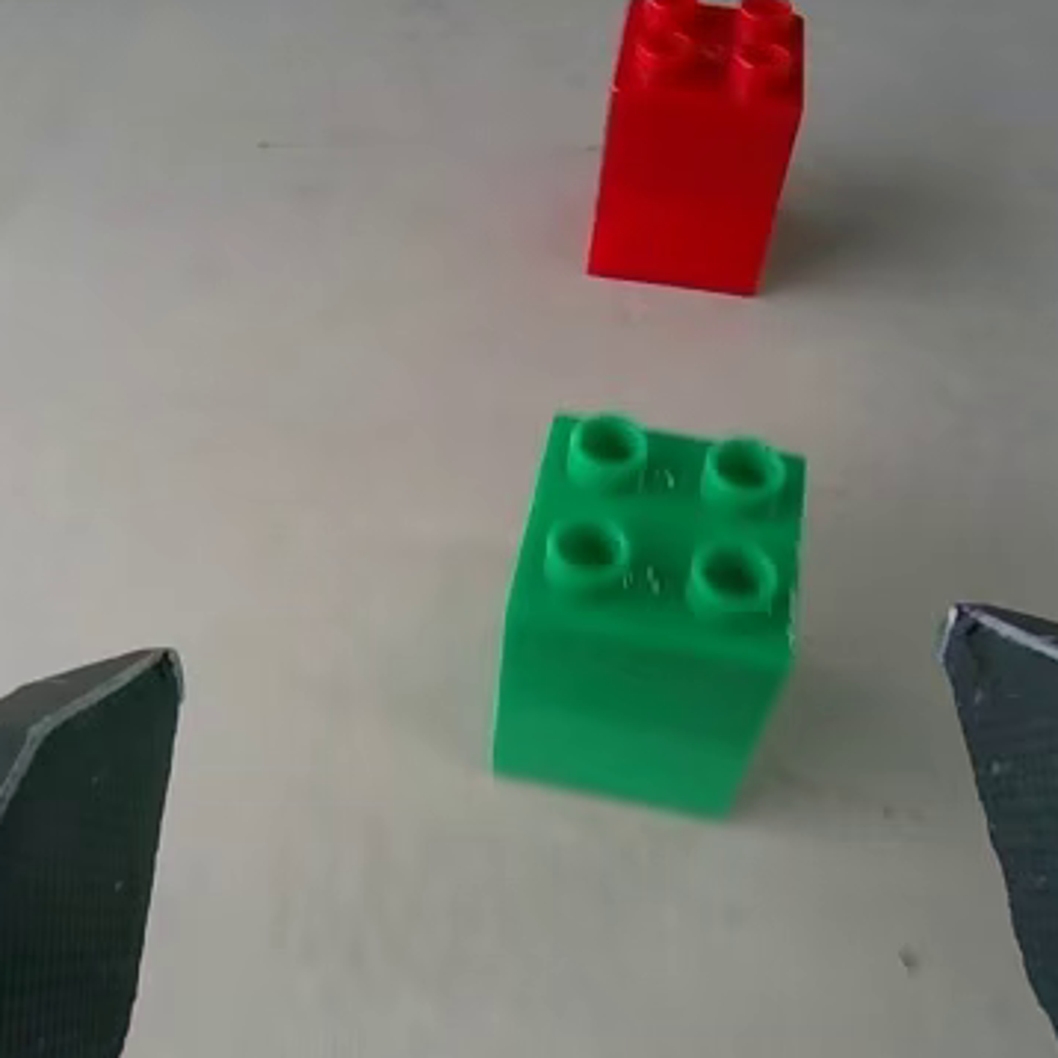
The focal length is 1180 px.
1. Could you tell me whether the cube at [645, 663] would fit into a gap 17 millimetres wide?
No.
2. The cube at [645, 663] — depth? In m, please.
~0.13 metres.
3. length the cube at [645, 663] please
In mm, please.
~44 millimetres.
